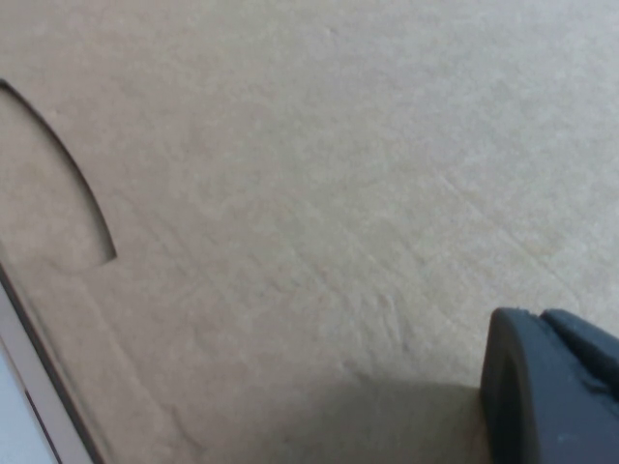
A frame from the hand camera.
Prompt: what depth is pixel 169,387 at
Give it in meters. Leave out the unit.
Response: 0.12

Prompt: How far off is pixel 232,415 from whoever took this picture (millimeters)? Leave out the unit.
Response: 115

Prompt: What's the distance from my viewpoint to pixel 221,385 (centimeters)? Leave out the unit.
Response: 12

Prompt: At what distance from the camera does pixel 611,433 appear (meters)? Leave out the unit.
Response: 0.08

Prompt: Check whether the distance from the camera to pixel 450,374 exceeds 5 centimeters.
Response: yes

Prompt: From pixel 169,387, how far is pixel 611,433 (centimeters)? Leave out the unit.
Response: 8

